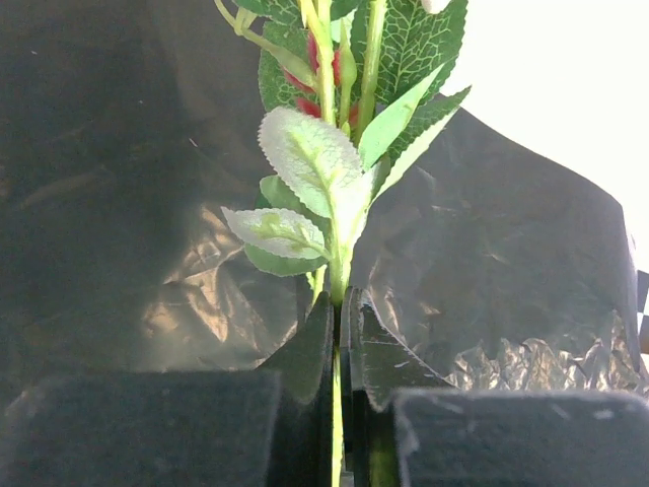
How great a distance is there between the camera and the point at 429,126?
0.415 ft

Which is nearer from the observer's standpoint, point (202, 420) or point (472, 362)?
point (202, 420)

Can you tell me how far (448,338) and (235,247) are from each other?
0.17 metres

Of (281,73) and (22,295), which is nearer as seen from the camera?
(281,73)

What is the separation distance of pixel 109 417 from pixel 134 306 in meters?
0.20

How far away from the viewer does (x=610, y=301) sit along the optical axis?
0.31 metres

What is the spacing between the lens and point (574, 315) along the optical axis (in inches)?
12.12

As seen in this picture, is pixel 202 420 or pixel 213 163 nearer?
pixel 202 420

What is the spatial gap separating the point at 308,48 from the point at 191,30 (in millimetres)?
122

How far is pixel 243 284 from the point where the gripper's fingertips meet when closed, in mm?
107

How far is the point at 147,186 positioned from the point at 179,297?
58mm

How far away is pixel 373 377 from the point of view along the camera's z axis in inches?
3.22

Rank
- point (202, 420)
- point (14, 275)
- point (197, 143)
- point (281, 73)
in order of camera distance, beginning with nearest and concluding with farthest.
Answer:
1. point (202, 420)
2. point (281, 73)
3. point (14, 275)
4. point (197, 143)

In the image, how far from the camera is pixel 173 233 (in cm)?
22.4

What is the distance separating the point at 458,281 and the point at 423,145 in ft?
0.66

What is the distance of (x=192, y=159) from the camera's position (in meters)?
0.22

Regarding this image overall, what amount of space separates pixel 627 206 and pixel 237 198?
1.269 ft

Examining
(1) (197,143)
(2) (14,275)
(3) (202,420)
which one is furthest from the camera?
(1) (197,143)

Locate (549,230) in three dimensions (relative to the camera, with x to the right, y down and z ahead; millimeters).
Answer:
(175, -10, 331)

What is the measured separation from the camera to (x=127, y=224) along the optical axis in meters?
0.21

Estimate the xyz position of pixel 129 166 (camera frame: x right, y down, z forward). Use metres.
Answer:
(-0.092, -0.036, 0.211)

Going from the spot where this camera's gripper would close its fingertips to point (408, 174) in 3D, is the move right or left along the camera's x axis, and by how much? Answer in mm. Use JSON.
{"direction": "right", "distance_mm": 47}

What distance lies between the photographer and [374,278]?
28.3 cm

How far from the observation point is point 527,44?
328 mm

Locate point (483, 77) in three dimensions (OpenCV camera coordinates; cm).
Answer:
(11.5, -12.0, 31.0)

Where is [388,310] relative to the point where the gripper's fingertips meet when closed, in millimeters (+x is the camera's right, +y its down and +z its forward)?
(36, 26, 141)

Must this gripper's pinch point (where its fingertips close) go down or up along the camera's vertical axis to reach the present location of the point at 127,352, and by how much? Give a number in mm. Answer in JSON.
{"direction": "down", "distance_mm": 34}
